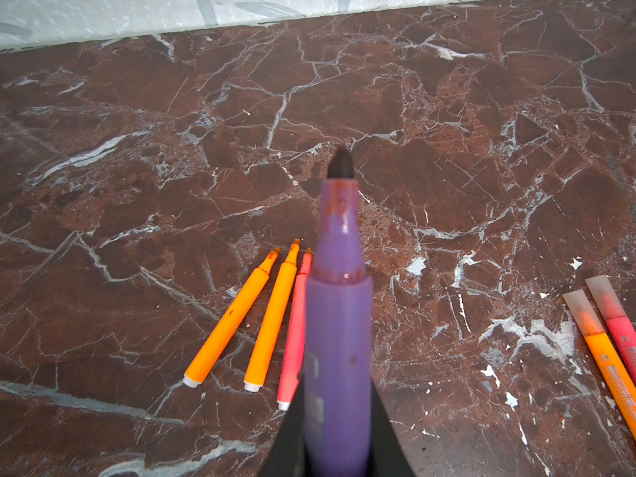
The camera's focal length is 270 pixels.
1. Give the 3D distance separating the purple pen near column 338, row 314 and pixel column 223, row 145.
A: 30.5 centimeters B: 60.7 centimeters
A: 30.5 centimeters
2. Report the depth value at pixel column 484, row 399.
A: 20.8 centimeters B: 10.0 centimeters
A: 20.8 centimeters
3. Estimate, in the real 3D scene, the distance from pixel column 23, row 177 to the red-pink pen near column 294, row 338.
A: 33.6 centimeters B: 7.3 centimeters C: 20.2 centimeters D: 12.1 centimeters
A: 33.6 centimeters
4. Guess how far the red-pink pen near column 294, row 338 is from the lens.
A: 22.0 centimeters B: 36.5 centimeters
A: 22.0 centimeters
